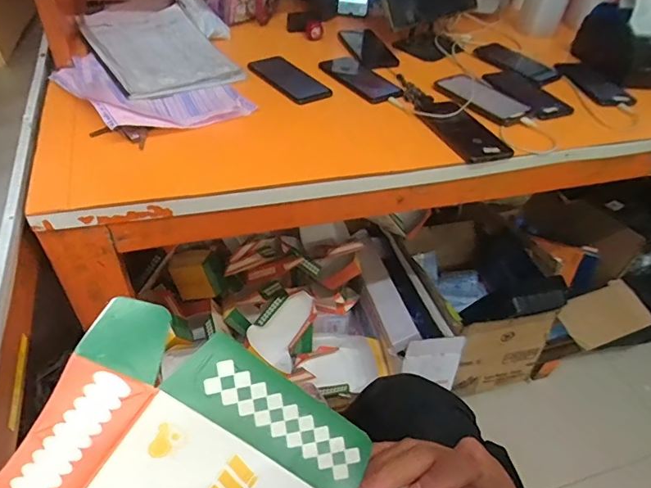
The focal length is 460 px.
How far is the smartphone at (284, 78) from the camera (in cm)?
81.1
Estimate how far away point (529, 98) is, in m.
0.81
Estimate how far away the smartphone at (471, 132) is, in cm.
71.2
